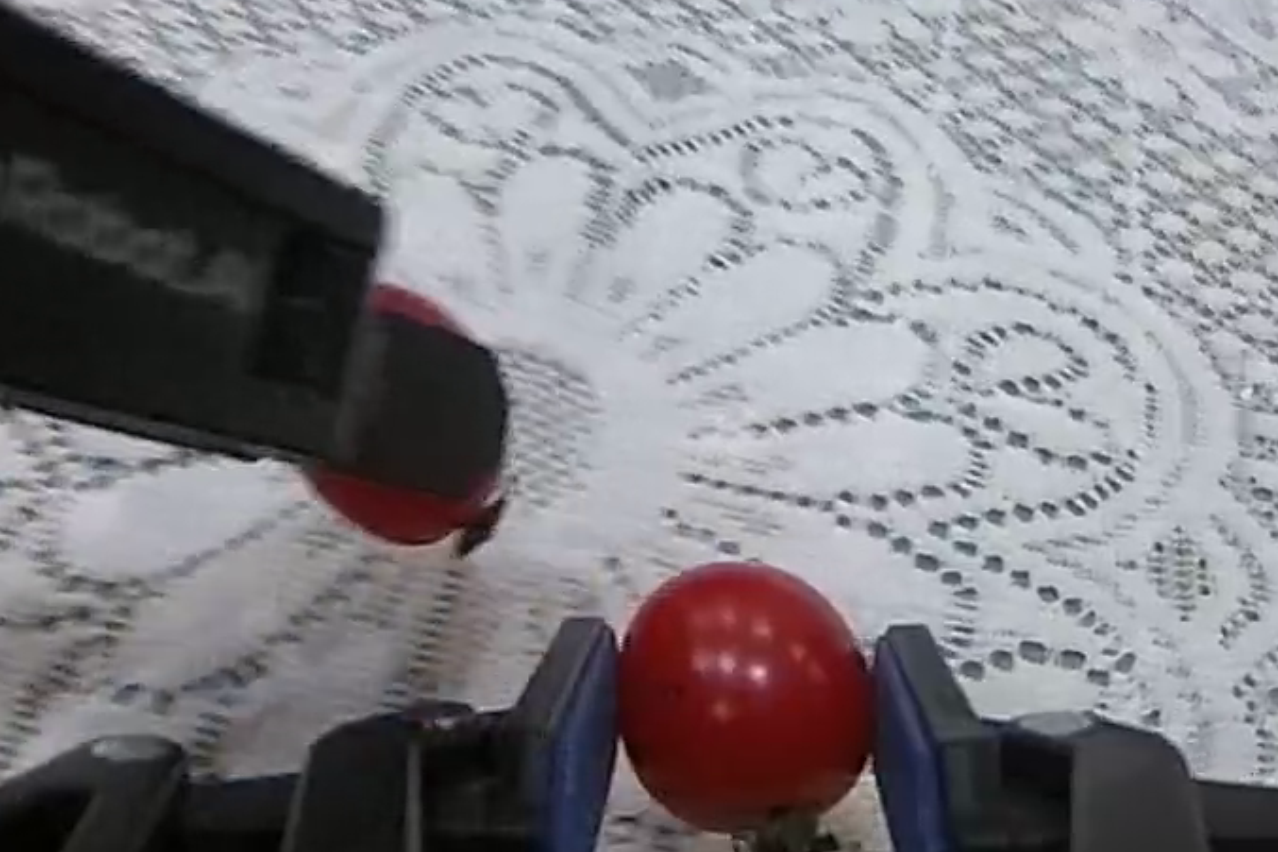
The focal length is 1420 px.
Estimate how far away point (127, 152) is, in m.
0.072
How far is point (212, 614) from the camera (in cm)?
19.7
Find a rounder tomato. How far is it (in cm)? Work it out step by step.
Pixel: (744, 690)
Edges: (744, 563), (744, 834)
Size in the image = 834 - 563 = 271 px
True size ~ 2.9 cm
Depth = focal length * true size / size in the image = 1420 * 2.9 / 271 = 15.2 cm
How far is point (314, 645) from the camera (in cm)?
19.6
